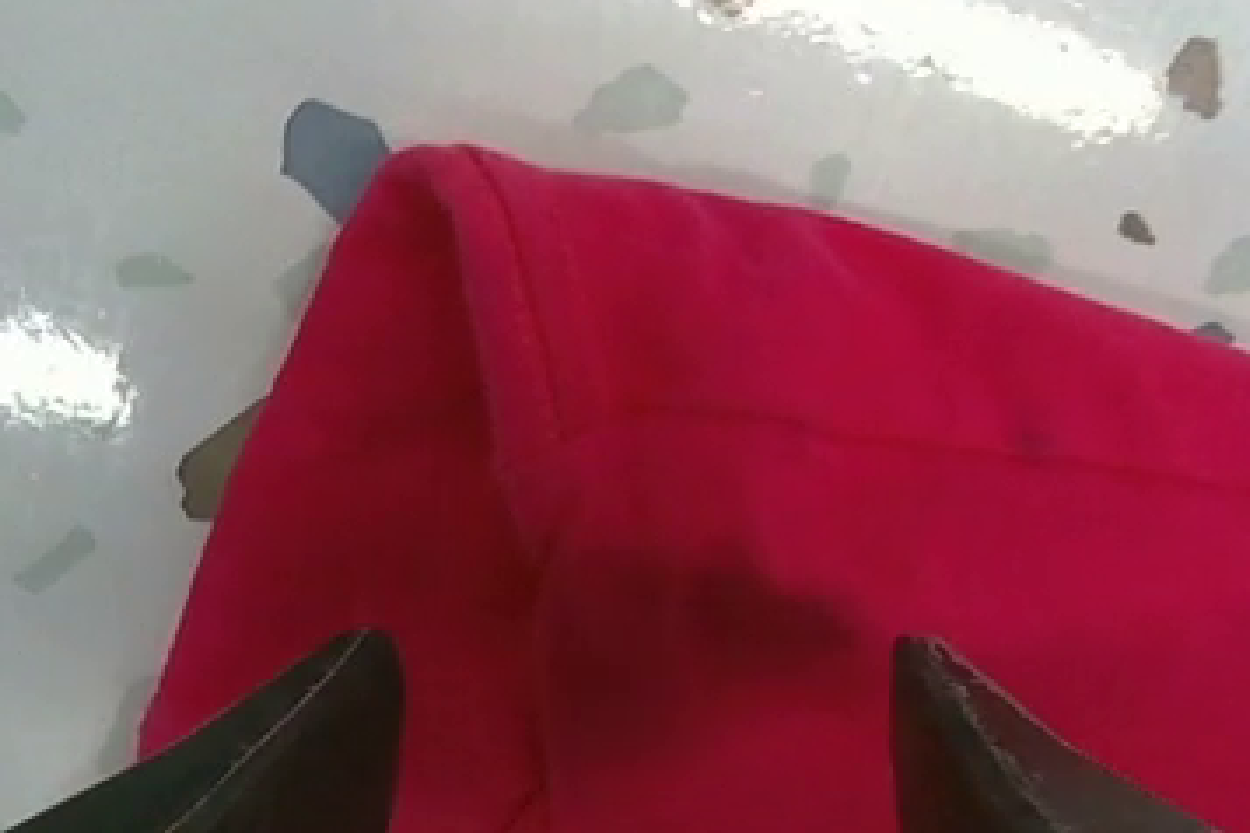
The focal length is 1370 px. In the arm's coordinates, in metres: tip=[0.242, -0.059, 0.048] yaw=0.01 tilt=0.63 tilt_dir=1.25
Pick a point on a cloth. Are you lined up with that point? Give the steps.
Cloth: pixel (635, 446)
Where the gripper would land if it went straight down: (621, 624)
Error right in the image ≈ 0.001 m
Error up in the image ≈ 0.022 m
Image right, in the arm's axes = (cos(yaw), sin(yaw)) = (cos(0.01), sin(0.01)) = (1.000, 0.010)
Image up, in the arm's axes = (-sin(yaw), cos(yaw)) = (-0.010, 1.000)
Move = error right × image right + error up × image up = 0.001 × (1.000, 0.010) + 0.022 × (-0.010, 1.000) = (0.001, 0.022) m
Goal = tip + move = (0.242, -0.059) + (0.001, 0.022) = (0.243, -0.037) m
Length of the move = √(0.001² + 0.022²) = 0.022 m
Lined up (within 0.02 m)? 0.022 ≥ 0.02, so no
